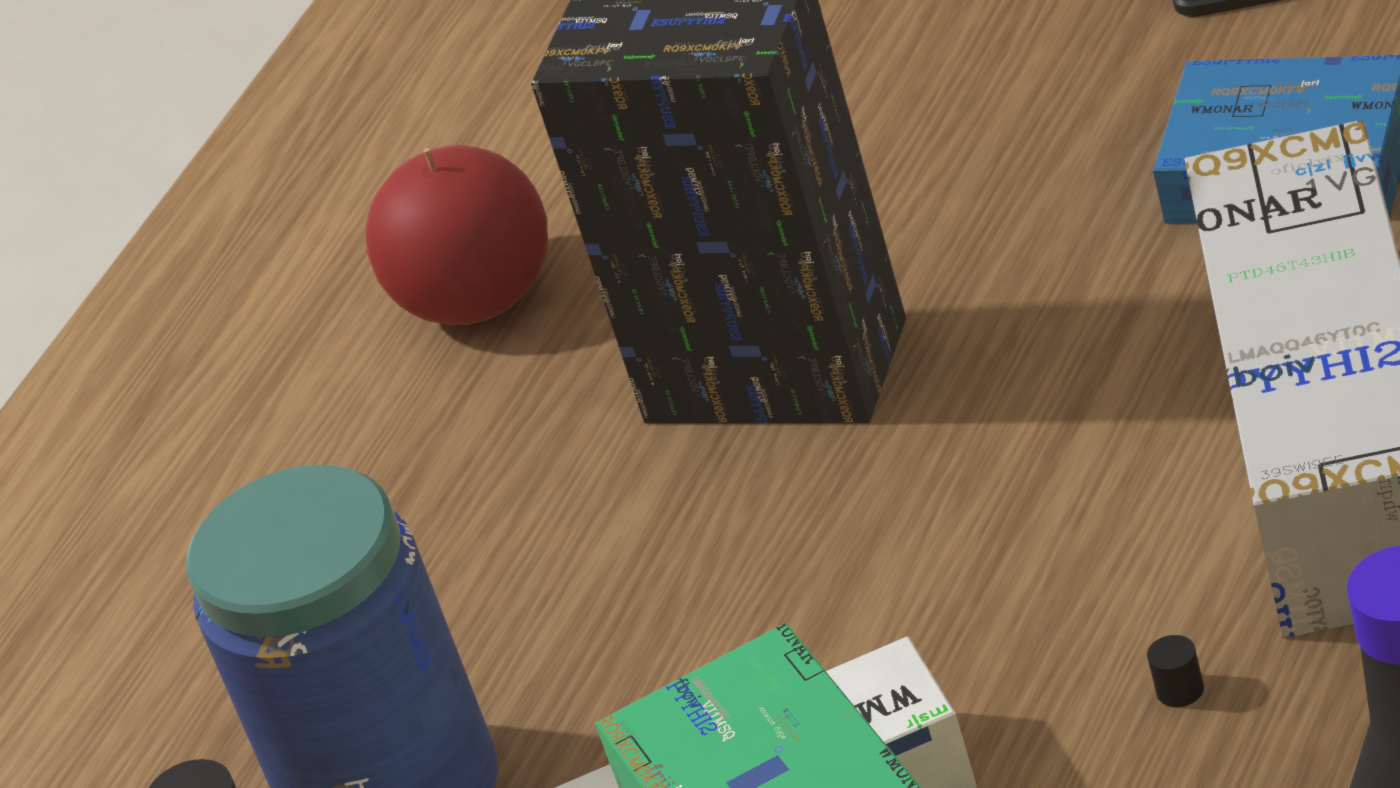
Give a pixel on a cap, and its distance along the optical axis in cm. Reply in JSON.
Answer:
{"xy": [1175, 670], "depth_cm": 148.2}

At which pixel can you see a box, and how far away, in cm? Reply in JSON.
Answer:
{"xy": [1308, 353], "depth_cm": 151.8}

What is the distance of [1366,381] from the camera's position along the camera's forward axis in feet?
4.918

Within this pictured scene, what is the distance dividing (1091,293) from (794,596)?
188 mm

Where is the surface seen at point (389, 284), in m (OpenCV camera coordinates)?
(-0.126, -0.044, 1.733)

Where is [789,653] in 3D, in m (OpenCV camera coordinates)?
(0.027, 0.079, 1.305)

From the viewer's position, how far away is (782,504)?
1626 mm

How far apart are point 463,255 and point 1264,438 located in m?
0.374

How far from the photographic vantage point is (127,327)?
1815mm

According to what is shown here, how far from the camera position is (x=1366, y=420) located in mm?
1484

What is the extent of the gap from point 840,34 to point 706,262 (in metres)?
0.266

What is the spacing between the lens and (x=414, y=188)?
1.723 m

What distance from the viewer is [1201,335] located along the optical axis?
64.63 inches

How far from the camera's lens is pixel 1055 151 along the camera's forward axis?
1.751 meters

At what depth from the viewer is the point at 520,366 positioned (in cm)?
173.0

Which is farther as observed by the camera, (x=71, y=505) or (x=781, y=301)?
(x=71, y=505)

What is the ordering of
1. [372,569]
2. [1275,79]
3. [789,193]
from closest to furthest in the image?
[372,569] → [789,193] → [1275,79]

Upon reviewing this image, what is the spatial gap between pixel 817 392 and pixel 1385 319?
23.5 cm

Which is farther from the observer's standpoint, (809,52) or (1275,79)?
(1275,79)
